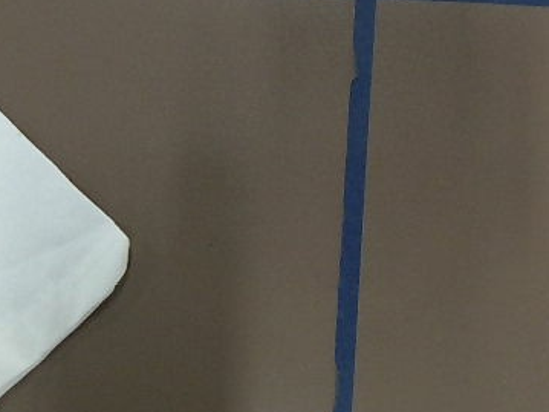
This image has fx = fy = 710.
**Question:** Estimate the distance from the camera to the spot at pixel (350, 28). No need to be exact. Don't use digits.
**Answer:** thirty-four centimetres

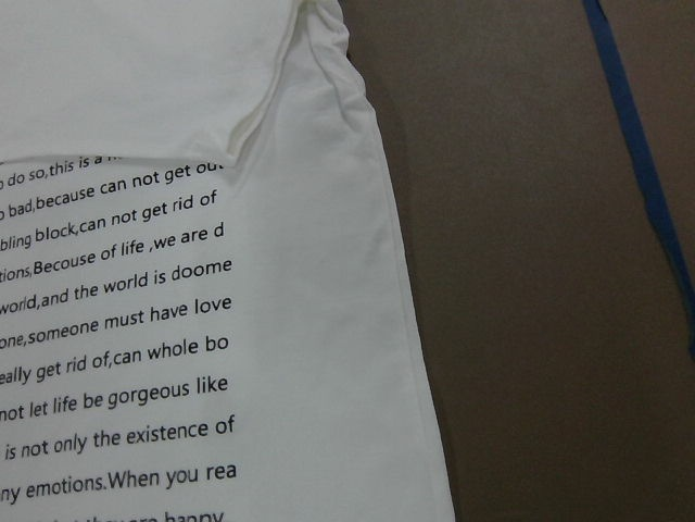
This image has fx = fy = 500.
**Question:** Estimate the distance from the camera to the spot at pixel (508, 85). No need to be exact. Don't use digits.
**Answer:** twenty-eight centimetres

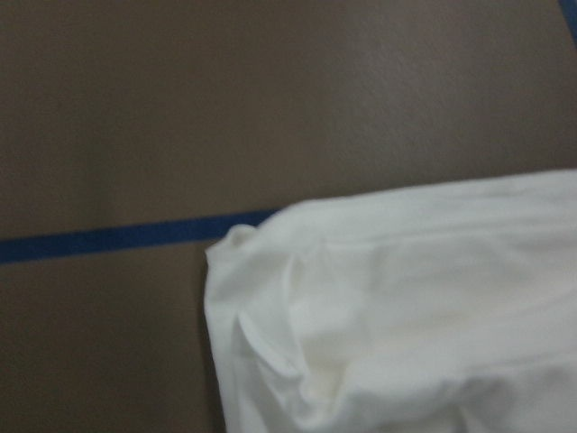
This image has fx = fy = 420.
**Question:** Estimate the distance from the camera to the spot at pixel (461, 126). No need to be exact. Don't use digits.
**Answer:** twenty-one centimetres

